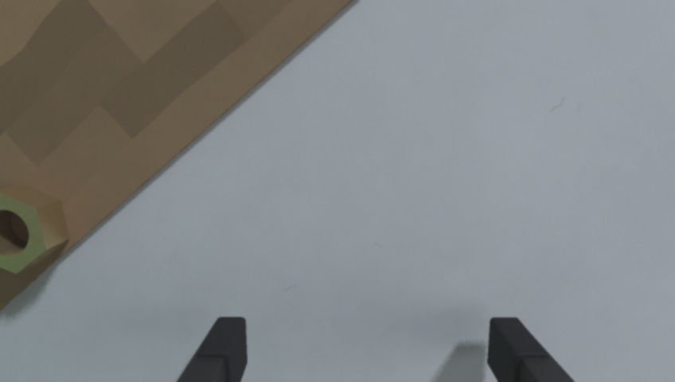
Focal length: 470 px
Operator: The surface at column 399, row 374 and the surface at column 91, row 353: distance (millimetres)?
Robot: 121 millimetres
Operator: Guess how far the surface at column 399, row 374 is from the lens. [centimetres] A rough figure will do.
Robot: 18 centimetres
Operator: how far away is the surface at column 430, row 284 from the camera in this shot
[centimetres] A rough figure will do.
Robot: 17 centimetres
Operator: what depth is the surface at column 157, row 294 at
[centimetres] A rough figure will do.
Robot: 18 centimetres
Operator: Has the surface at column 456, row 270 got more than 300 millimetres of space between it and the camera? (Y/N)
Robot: N
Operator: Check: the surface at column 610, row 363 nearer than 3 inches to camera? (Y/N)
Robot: N
